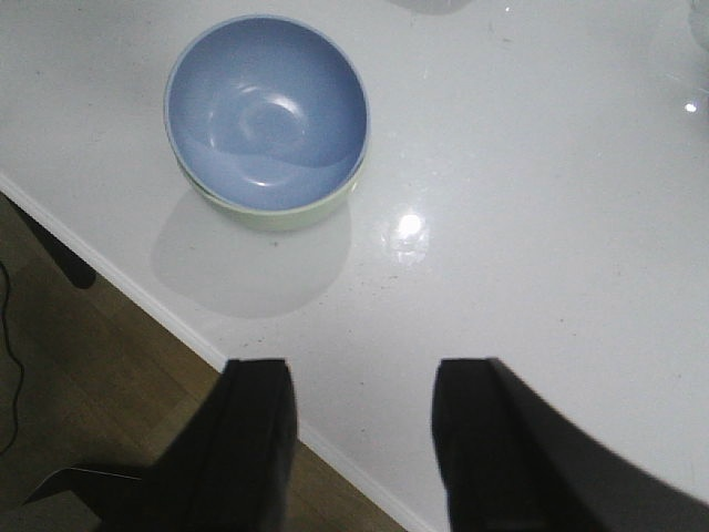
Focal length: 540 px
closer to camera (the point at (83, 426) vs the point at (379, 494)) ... The point at (379, 494)
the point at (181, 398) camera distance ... 107.5 cm
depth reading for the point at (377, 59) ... 49.9 cm
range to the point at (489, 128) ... 46.6 cm
